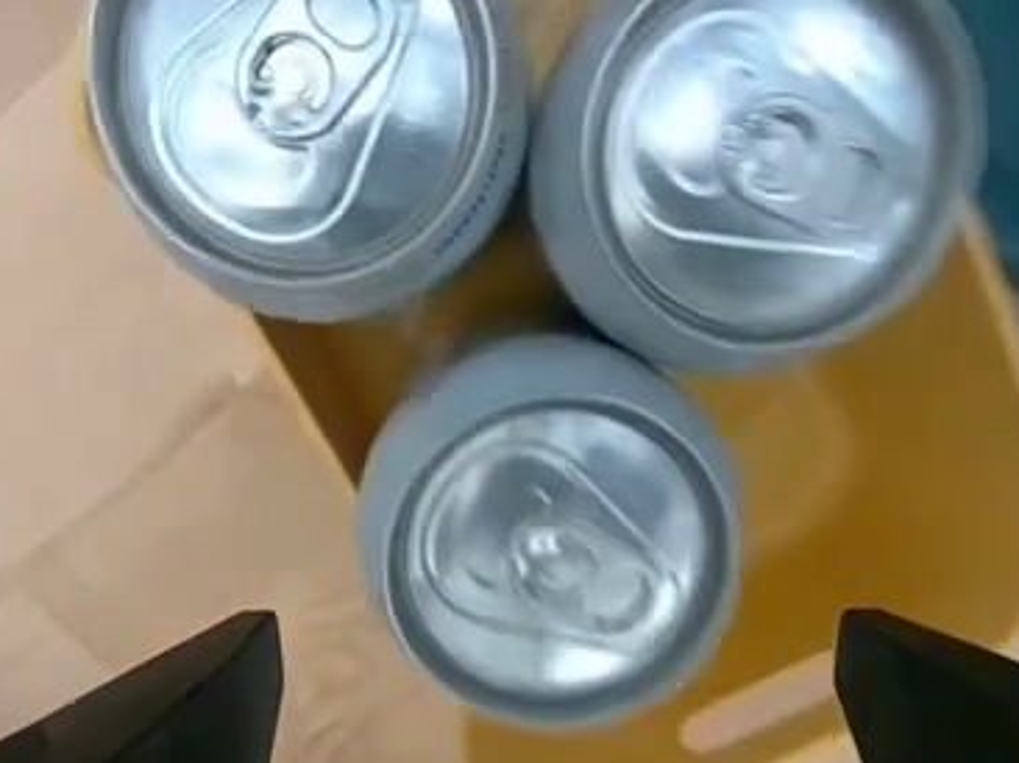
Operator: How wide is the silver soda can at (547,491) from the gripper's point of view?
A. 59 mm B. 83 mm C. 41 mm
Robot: A
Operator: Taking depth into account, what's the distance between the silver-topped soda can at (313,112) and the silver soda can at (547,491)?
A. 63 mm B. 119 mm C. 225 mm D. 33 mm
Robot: A
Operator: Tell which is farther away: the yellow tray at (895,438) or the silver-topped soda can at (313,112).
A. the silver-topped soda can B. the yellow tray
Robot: B
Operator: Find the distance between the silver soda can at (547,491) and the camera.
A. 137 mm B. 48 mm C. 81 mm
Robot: A
